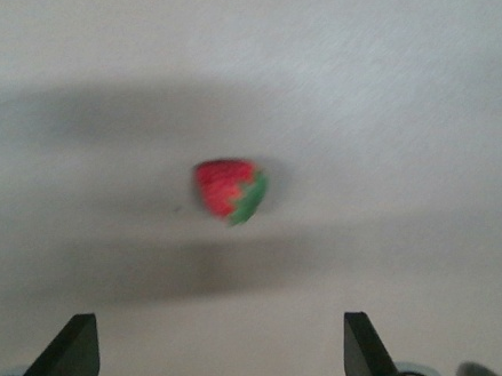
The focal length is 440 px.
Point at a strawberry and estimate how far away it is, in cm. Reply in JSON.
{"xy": [232, 184], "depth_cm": 21.0}
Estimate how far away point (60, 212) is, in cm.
23.5
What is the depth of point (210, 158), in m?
0.235
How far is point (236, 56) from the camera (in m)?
0.227
